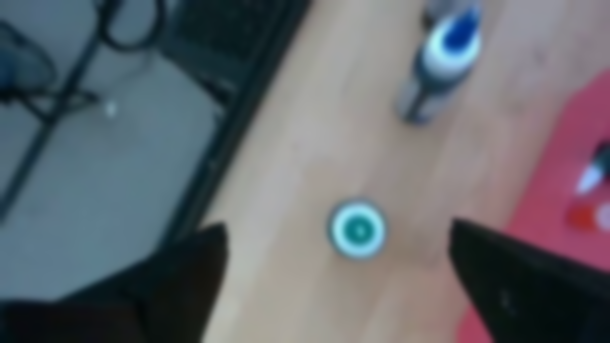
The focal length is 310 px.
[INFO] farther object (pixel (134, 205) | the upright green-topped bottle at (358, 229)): Pixel (134, 205).
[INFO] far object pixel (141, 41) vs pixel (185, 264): Pixel (141, 41).
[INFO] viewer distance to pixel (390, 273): 239 millimetres.
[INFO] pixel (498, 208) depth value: 236 millimetres.
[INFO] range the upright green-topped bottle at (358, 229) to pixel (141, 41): 1345 millimetres.
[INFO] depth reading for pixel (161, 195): 1079 millimetres.
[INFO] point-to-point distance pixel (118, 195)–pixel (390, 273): 1143 millimetres.
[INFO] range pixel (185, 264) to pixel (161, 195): 1115 millimetres.
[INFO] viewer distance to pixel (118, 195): 1105 millimetres.
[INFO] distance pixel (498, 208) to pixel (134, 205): 1150 millimetres.
